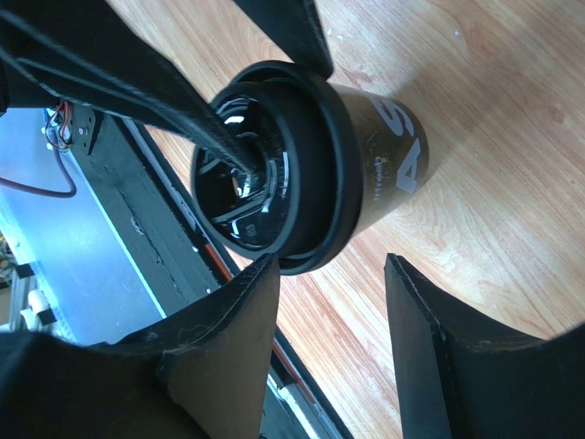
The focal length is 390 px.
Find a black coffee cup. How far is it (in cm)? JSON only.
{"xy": [333, 138], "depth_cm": 13.8}
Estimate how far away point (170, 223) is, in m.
0.41
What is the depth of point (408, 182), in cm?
18.9
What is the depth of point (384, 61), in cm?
22.7
